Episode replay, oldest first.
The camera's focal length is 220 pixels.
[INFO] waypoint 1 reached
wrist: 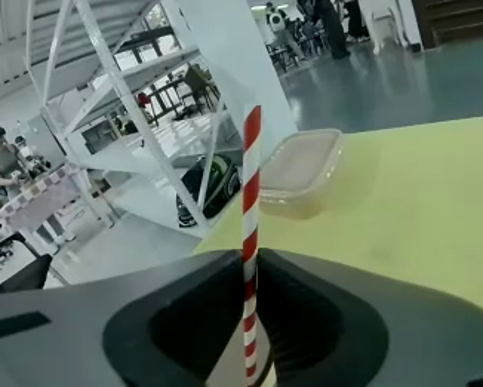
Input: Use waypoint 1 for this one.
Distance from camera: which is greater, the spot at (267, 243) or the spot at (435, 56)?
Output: spot at (435, 56)
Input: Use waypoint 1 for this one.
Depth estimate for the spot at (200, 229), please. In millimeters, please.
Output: 1218
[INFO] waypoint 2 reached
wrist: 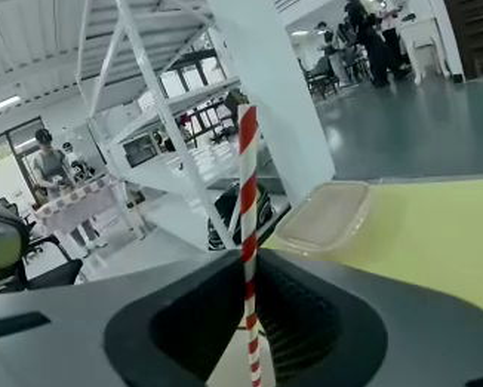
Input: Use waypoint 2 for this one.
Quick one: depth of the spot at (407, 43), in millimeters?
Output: 1938
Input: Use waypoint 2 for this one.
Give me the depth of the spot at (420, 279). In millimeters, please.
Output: 225
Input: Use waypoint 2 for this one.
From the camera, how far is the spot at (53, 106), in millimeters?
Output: 3673
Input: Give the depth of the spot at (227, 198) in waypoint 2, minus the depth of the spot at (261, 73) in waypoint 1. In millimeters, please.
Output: 363
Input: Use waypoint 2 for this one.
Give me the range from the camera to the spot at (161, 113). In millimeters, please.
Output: 871
